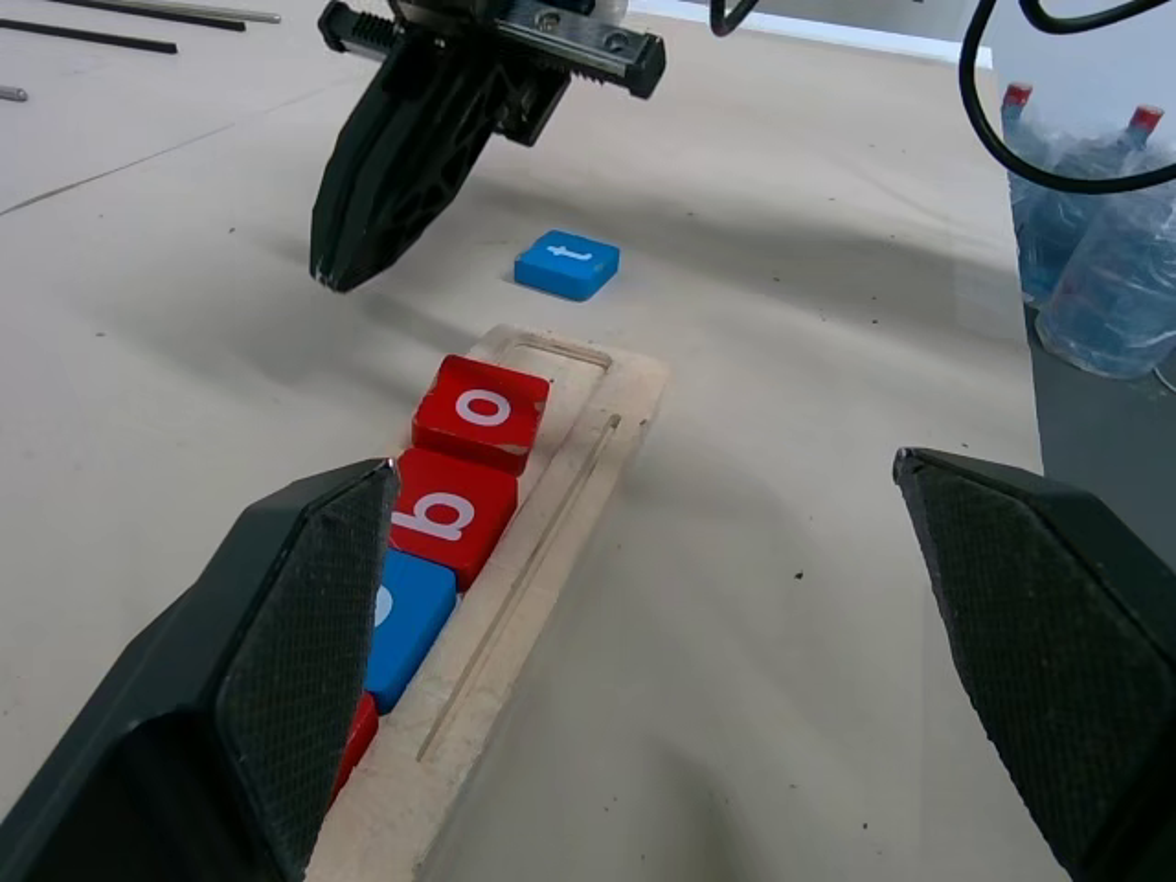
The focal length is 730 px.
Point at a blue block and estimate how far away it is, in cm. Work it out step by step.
Pixel: (565, 265)
Endpoints: (524, 251), (609, 277)
Apparent size = sqrt((609 - 524)**2 + (277 - 251)**2) = 89 px
Physical size ~ 3.3 cm
Depth = focal length * physical size / apparent size = 730 * 3.3 / 89 = 27.1 cm
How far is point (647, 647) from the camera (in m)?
0.16
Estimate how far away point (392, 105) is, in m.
0.19
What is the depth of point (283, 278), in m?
0.26
